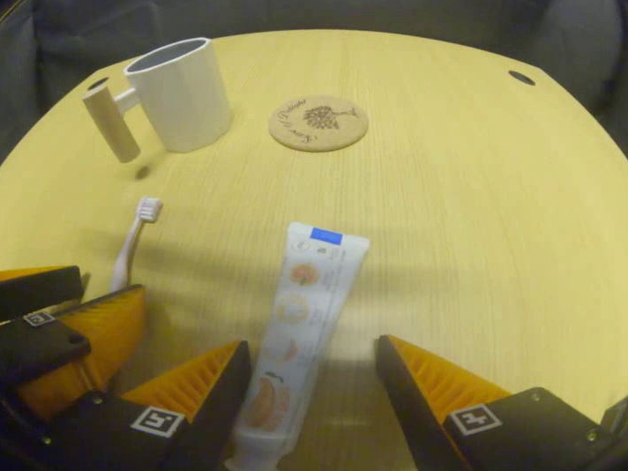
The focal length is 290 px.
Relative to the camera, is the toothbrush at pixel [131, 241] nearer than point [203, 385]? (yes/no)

No.

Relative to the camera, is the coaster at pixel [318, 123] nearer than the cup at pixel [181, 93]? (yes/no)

No.

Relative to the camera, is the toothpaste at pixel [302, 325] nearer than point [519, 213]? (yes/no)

Yes.

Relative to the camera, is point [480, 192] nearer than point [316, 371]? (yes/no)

No.

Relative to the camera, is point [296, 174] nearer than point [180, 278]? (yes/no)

No.

